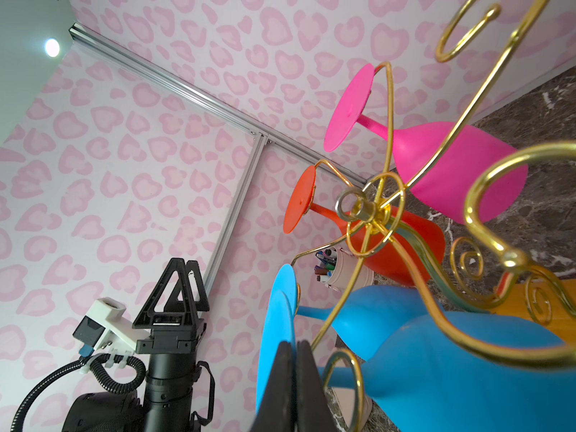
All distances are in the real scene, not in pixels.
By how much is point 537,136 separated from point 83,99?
1.01 m

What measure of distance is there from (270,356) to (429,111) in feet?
2.08

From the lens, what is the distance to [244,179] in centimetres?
73.9

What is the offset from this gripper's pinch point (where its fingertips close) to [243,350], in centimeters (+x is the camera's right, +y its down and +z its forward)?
(-12.2, 29.5, 57.2)

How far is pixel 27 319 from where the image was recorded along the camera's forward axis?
0.54 meters

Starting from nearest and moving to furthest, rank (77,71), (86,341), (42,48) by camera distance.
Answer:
(86,341) < (42,48) < (77,71)

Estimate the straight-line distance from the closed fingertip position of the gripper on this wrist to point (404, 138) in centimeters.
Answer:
20.8

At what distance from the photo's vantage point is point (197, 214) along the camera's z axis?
2.286 ft

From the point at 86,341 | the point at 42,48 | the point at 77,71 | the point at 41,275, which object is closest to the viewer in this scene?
the point at 86,341

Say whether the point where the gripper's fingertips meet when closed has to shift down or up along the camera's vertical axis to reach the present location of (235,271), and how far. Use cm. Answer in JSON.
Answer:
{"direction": "down", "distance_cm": 10.1}

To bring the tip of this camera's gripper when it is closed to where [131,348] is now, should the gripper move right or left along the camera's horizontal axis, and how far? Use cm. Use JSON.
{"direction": "left", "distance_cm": 20.0}

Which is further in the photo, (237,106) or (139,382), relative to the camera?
(237,106)

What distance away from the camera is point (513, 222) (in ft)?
1.22

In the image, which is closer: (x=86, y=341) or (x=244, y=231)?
(x=86, y=341)

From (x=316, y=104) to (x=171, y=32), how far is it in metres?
0.40

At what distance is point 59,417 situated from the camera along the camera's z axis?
51.8 cm

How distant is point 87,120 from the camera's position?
654mm

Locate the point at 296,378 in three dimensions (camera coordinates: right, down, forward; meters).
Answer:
(0.003, 0.050, 0.079)

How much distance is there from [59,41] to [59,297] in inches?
23.99

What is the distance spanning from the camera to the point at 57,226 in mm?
588

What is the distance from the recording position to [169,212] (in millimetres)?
673

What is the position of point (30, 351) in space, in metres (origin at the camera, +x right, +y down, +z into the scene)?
(-0.556, 0.273, 0.526)

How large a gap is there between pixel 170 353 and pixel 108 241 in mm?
467

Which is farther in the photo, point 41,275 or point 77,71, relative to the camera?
point 77,71

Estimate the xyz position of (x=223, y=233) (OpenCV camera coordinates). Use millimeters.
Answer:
(-180, 48, 681)

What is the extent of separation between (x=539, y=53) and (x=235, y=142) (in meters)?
0.70

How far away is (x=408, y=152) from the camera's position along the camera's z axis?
224mm
